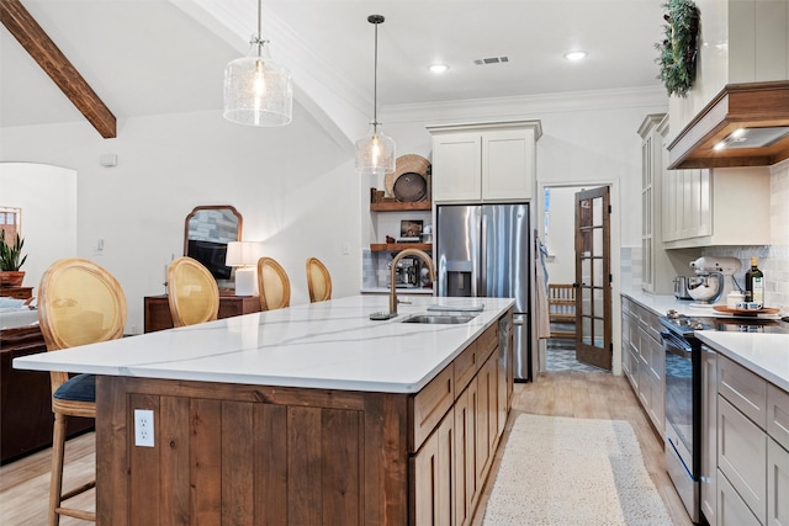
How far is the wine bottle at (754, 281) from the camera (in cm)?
312.1
